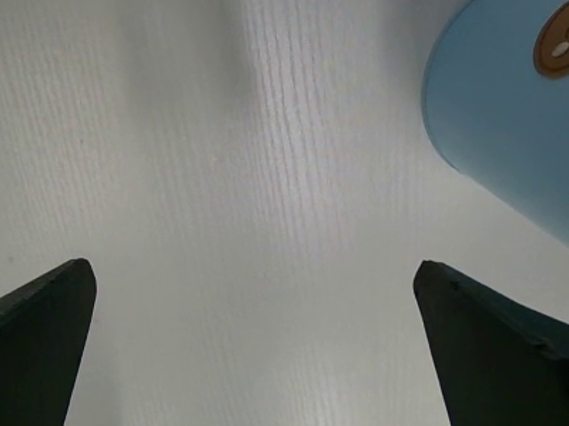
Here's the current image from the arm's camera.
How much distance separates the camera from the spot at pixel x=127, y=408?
Along the camera's viewing axis, the spot at pixel x=127, y=408 is 318 millimetres out.
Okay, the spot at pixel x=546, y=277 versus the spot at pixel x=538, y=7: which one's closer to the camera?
For the spot at pixel x=546, y=277 versus the spot at pixel x=538, y=7, closer to the camera is the spot at pixel x=538, y=7.
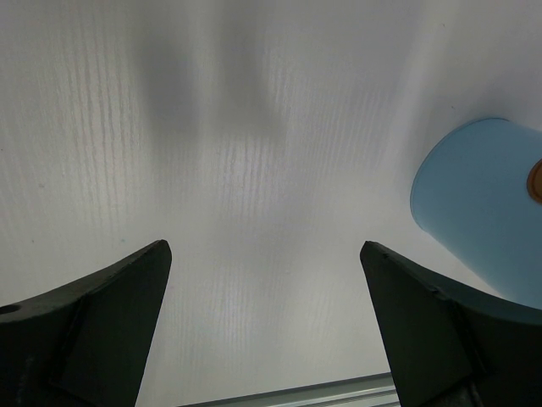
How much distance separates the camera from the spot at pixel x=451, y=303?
Along the camera's viewing axis, the spot at pixel x=451, y=303 is 80 millimetres out.
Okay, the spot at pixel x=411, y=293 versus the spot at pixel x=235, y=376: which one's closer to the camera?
For the spot at pixel x=411, y=293 versus the spot at pixel x=235, y=376, closer to the camera is the spot at pixel x=411, y=293.
